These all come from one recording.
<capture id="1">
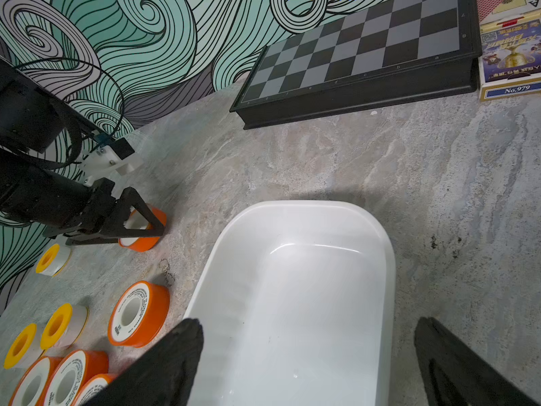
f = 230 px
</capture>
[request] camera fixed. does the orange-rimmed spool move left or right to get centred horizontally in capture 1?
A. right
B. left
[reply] A
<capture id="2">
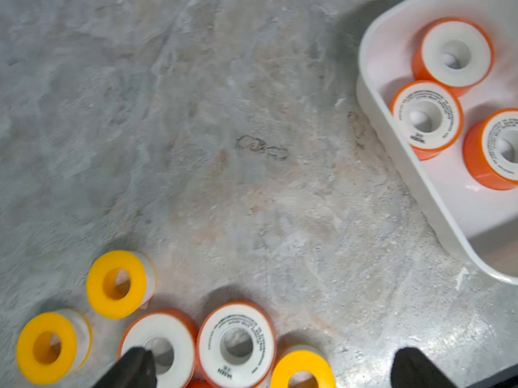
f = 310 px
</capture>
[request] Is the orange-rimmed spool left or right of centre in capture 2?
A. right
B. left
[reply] A
